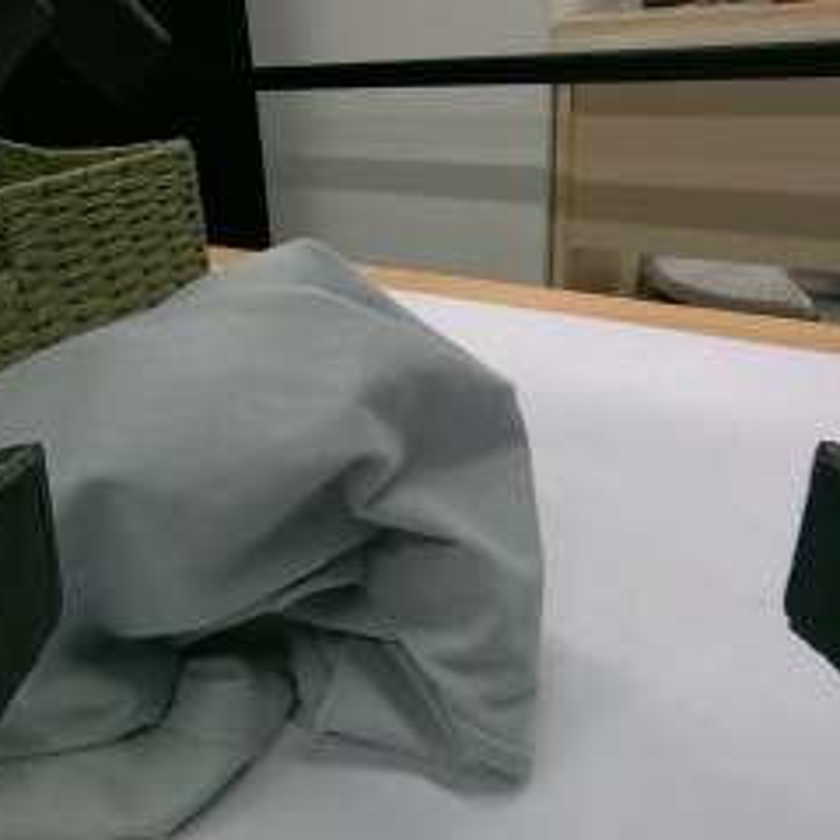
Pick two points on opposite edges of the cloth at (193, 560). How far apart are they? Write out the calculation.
Physical size ≈ 13.7 cm
Endpoints: (155, 311), (227, 778)
Size in the image = √((227 - 155)² + (778 - 311)²) = 473 px
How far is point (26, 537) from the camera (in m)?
0.082
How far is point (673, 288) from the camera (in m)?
1.865
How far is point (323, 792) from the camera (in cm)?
21.1
